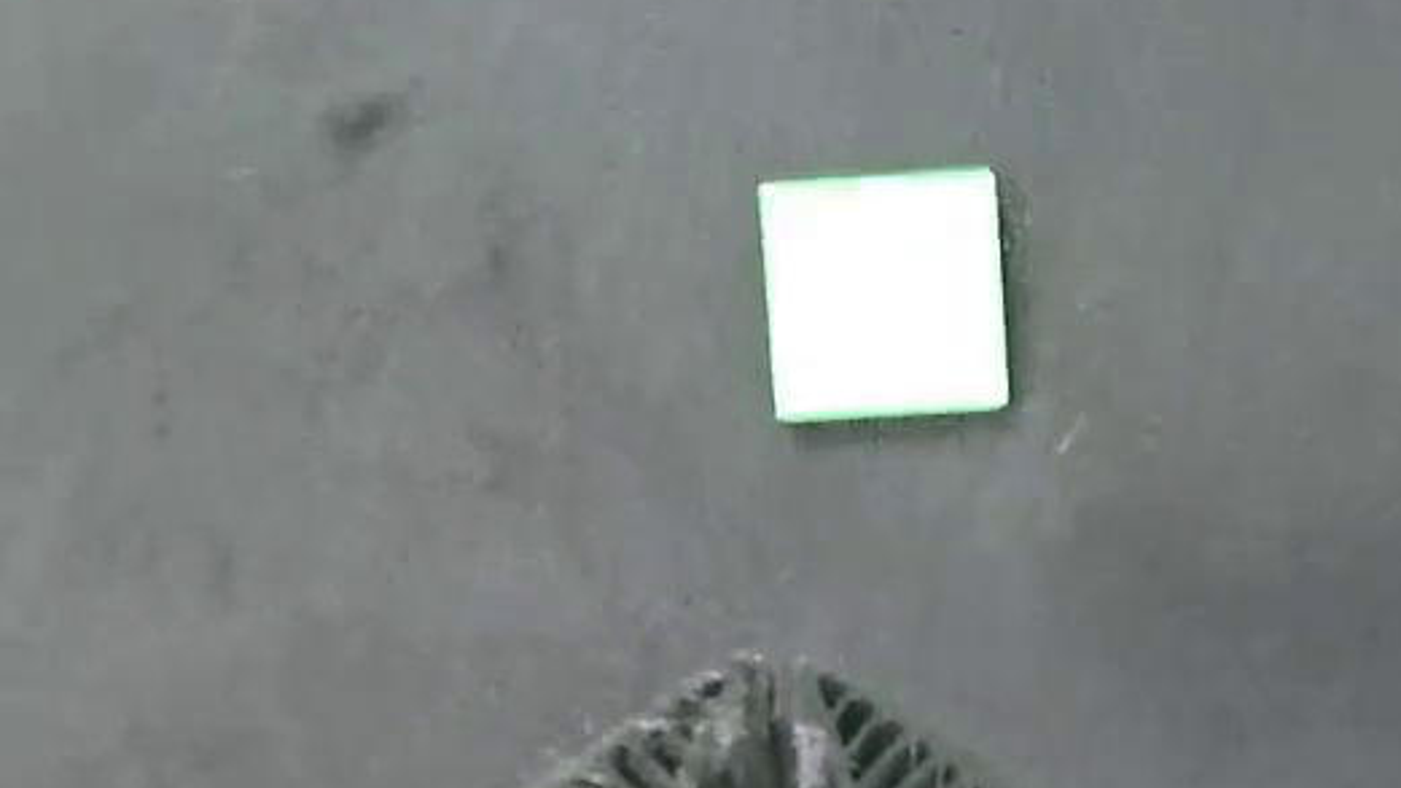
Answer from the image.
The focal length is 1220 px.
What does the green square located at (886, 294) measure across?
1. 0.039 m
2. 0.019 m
1
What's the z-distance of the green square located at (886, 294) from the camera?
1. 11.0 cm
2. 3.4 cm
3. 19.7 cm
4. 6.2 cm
3
